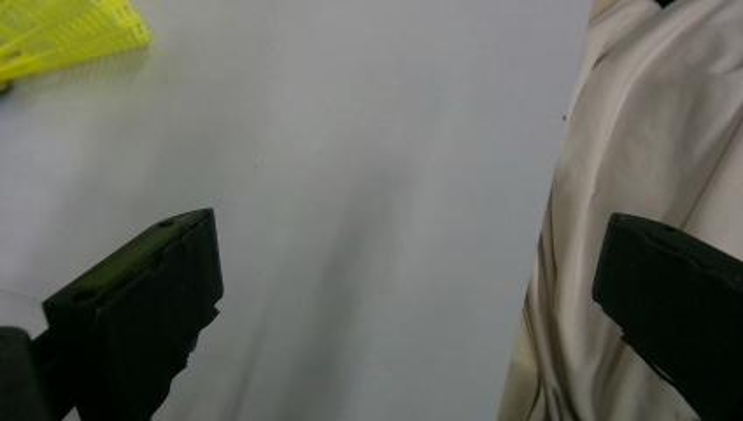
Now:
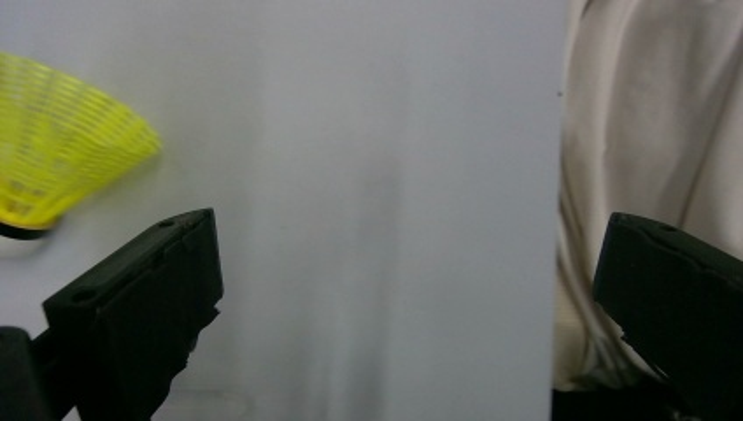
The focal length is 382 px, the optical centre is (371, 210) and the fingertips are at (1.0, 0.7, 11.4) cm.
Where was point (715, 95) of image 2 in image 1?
[708, 159]
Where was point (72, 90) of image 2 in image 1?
out of view
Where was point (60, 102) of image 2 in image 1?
out of view
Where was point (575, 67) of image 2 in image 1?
[580, 108]
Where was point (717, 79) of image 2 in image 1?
[711, 145]
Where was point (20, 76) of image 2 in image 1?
out of view
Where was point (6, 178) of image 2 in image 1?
out of view
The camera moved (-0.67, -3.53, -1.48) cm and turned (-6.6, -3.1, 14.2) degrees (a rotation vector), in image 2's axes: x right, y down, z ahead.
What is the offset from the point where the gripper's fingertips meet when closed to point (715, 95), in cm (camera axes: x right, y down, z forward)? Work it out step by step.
Match in image 1: (708, 159)
Lens distortion: small
Without the rotation = (708, 159) rotated by (6.6, 3.1, -14.2) degrees = (729, 18)
Parallax in y = 18 - 95 = -77 px
Pixels from centre = 18 - 210 = -192 px
Depth = (focal length * move down - pixels from centre * move ahead) / parallax = (382 * (-3.53) - (-192) * (-1.48)) / (-77) = (-1348.46 - 284.16) / (-77) = -1632.62 / (-77) = 21.2 cm
Right of the camera: about 19.3 cm
Down from the camera: about -6.5 cm
From the fingertips = (right, down, depth) - fingertips = (19.3, -6.5, 21.2) - (1.0, 0.7, 11.4) = (18.3, -7.2, 9.8) cm
Would the fingertips close on that exact spot? no
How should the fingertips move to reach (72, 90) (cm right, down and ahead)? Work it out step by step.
Match in image 1: out of view, so can't triangulate
Depth by eye: about 15.6 cm
Right of the camera: about -12.4 cm
Down from the camera: about -5.0 cm
From the fingertips = (right, down, depth) - fingertips = (-12.4, -5.0, 15.6) - (1.0, 0.7, 11.4) = (-13.4, -5.7, 4.2) cm
Would the fingertips close on that exact spot? no
